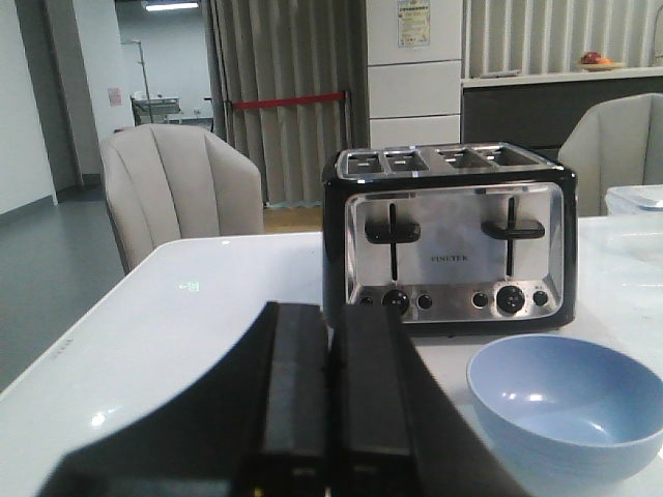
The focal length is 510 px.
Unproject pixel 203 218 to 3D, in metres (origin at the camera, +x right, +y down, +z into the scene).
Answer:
(-0.413, -0.021, 1.629)

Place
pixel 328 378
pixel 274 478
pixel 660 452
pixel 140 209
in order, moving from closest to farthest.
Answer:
1. pixel 274 478
2. pixel 328 378
3. pixel 660 452
4. pixel 140 209

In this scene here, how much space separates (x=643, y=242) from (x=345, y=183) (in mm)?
534

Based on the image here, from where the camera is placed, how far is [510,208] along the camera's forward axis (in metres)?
0.492

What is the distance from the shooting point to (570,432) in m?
0.387

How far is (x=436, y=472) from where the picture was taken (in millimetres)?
68

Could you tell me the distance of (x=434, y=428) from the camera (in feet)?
0.252

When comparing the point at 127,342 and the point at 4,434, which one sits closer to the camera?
the point at 4,434

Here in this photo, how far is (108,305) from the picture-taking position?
67.5 cm

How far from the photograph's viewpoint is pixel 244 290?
69.7cm

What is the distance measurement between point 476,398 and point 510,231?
0.181m

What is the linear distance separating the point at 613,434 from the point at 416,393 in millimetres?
366

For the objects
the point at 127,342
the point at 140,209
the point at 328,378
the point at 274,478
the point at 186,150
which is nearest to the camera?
the point at 274,478

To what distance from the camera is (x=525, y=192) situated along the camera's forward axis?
0.485 metres

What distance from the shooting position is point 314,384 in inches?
3.40

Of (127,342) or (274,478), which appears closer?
(274,478)

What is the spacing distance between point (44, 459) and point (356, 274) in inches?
12.10

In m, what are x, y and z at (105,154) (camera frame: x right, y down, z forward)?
(-0.621, -0.193, 1.398)

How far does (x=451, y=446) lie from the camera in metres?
0.073

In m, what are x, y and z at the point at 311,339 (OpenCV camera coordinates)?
(-0.004, 0.023, 0.101)

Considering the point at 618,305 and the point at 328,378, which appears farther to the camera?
the point at 618,305

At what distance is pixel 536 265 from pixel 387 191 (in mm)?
166

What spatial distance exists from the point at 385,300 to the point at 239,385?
44.4 centimetres
